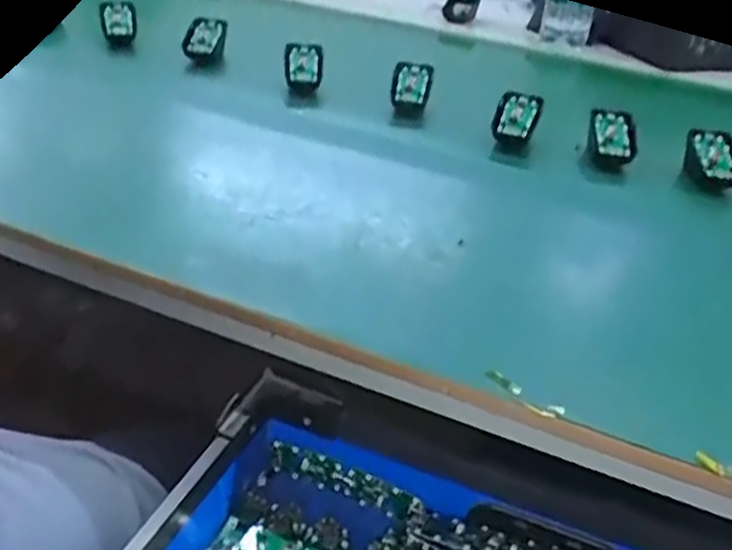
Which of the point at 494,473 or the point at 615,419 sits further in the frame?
the point at 615,419

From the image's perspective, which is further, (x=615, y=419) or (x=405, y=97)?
(x=615, y=419)

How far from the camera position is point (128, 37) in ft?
3.17

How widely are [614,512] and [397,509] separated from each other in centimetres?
15.3

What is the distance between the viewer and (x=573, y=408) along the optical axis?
94.4 cm

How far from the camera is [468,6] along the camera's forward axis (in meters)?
1.14

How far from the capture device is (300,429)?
0.55m

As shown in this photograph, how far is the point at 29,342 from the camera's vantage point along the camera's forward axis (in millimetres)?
1500

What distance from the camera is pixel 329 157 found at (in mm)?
724

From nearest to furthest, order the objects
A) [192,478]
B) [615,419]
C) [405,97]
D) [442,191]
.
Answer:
[192,478] → [442,191] → [405,97] → [615,419]

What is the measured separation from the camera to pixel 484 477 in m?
0.50

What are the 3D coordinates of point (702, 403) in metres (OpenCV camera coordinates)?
(0.402, 0.153, 0.885)

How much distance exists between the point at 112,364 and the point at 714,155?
1.13m

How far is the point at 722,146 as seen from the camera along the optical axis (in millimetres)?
781

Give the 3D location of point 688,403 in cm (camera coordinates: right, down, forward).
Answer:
(39.0, 15.5, 89.6)

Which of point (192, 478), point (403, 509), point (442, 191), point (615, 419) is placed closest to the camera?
point (192, 478)

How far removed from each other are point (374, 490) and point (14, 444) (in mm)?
256

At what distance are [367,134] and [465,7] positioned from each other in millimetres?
445

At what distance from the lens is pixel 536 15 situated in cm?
115.4

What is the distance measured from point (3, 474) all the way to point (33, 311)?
1.10 m

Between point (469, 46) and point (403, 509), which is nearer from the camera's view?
point (403, 509)

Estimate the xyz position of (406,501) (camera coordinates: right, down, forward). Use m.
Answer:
(0.030, 0.165, 0.539)

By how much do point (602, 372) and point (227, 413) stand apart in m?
0.53
